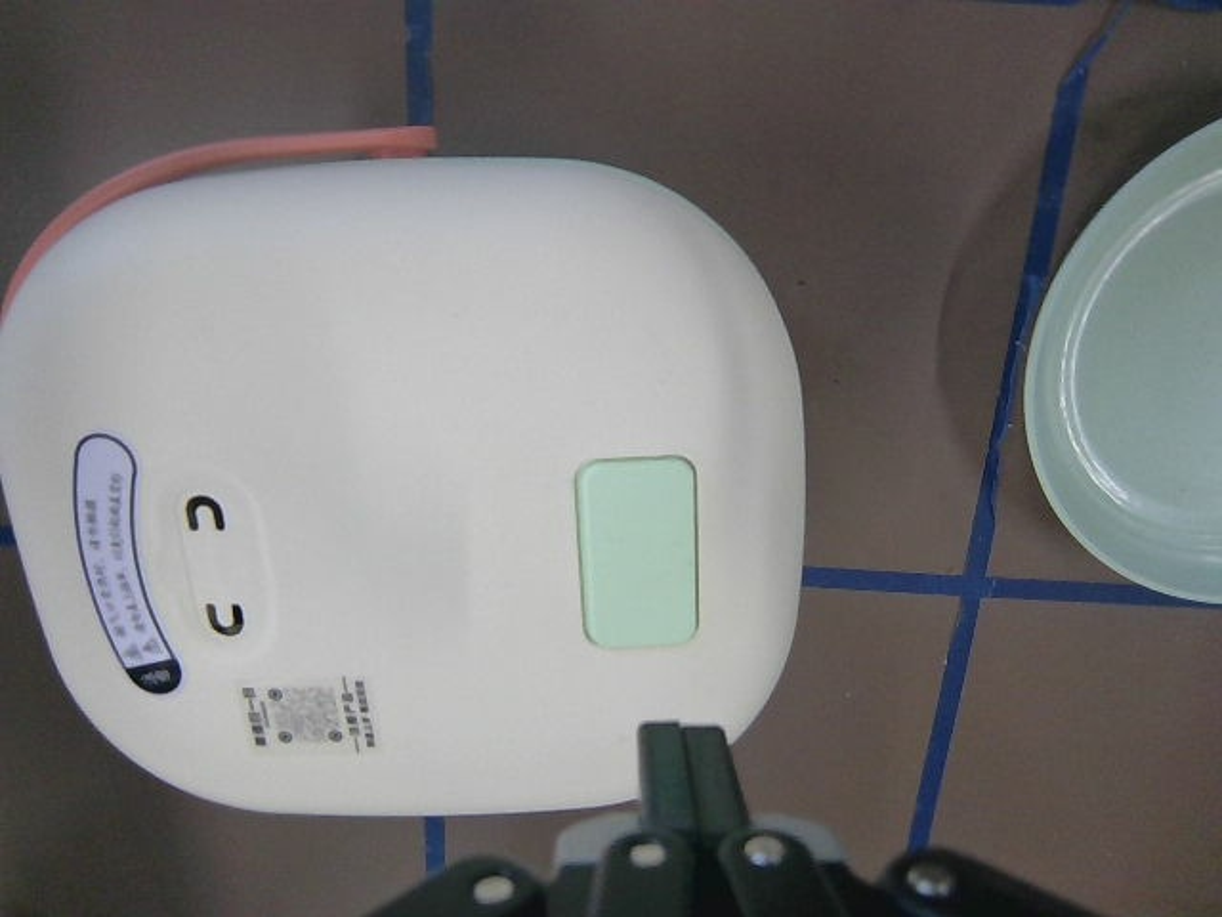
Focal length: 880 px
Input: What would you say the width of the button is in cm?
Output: Roughly 2.6 centimeters
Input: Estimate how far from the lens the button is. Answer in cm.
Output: Roughly 19.0 centimeters
